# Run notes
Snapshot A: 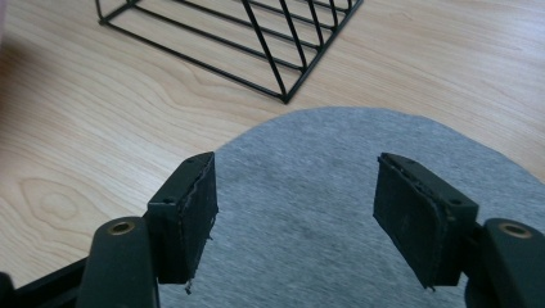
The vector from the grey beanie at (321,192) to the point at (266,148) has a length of 0.042m.
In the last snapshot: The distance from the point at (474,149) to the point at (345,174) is 0.083m.
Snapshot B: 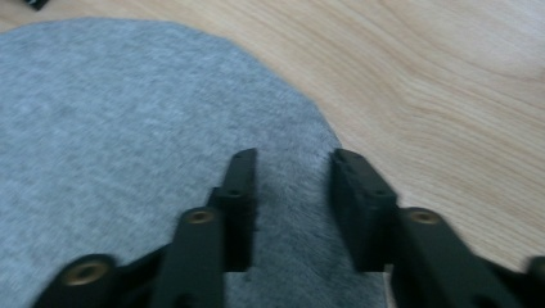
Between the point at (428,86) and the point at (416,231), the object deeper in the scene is the point at (428,86).
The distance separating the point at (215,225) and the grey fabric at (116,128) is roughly 0.076m.
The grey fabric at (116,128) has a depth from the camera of 0.114m.
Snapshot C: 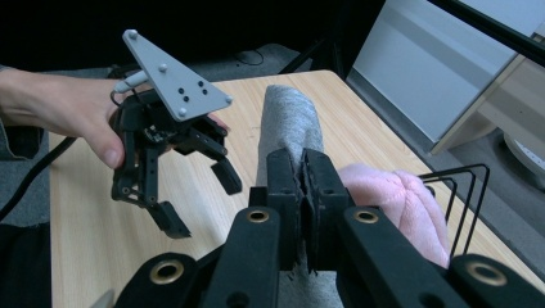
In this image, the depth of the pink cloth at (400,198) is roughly 0.215m.
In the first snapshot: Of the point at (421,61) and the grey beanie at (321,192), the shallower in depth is the grey beanie at (321,192).
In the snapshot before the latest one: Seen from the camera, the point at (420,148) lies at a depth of 0.117m.
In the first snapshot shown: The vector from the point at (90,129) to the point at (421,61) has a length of 0.255m.
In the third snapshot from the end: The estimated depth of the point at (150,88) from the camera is 0.207m.
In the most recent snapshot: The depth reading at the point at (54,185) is 0.365m.
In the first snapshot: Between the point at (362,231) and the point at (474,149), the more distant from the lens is the point at (474,149).
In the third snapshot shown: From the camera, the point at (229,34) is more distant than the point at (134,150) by 1.340m.
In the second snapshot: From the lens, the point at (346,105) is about 0.121m away.
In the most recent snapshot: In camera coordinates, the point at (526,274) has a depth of 0.416m.
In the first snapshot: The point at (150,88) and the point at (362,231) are 0.175m apart.
